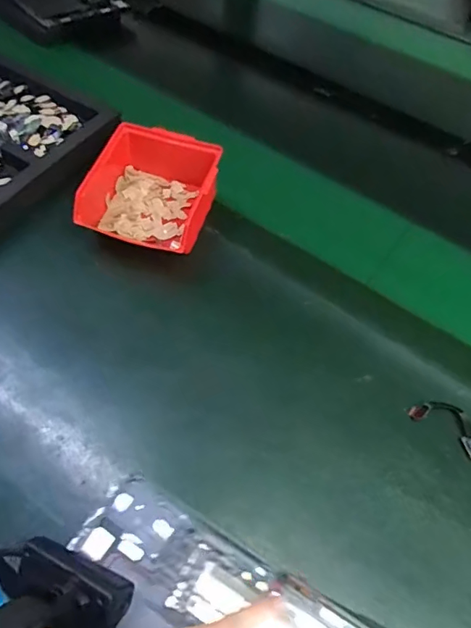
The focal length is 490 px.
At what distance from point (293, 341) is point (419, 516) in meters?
0.18

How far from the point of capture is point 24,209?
50.8 centimetres

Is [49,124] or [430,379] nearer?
[430,379]

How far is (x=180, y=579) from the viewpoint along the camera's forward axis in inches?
13.21

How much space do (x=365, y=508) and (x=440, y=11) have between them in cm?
114.3

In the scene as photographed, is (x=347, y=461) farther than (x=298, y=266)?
No

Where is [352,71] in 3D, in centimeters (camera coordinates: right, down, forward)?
(29.2, -60.6, 121.1)

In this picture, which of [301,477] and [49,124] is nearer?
[301,477]

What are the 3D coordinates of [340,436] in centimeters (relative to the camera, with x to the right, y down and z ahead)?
(9.1, 10.7, 43.9)

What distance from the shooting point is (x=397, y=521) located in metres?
0.40

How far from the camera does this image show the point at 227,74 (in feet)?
3.39

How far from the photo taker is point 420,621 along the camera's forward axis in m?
0.37

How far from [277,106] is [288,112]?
0.03 metres

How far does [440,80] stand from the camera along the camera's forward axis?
113.7 cm

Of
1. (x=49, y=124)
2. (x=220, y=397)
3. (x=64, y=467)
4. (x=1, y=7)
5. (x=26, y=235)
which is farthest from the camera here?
(x=1, y=7)

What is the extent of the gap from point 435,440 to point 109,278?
33.6 centimetres

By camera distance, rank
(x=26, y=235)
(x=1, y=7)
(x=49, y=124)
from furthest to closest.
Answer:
1. (x=1, y=7)
2. (x=49, y=124)
3. (x=26, y=235)

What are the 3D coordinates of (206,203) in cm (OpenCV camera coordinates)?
(-3.1, -11.5, 51.0)

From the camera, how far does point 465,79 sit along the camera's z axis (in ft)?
3.63

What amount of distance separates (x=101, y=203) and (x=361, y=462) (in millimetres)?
372

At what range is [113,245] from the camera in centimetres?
49.8

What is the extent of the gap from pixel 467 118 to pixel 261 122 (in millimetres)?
482

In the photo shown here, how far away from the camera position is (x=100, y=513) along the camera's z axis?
1.166 feet
